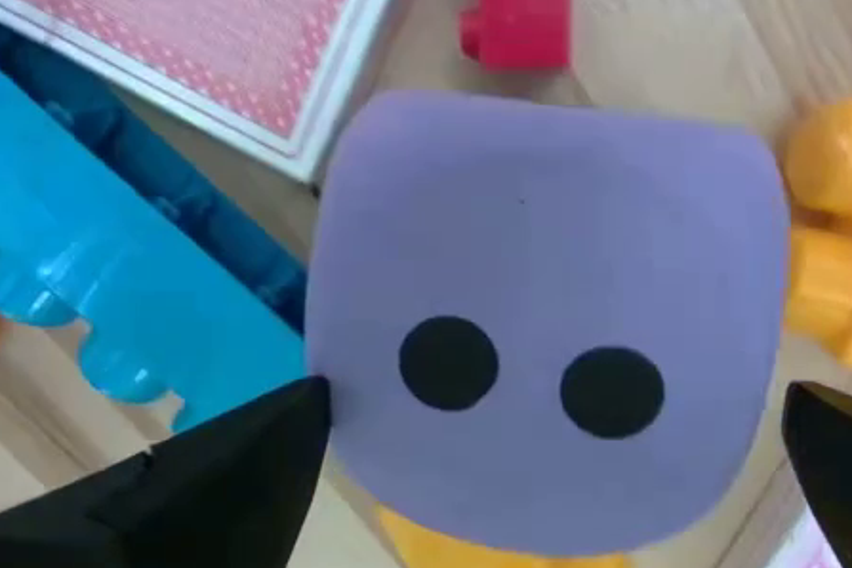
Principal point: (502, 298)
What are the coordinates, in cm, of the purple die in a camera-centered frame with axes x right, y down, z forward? (0.8, 1.0, 10.5)
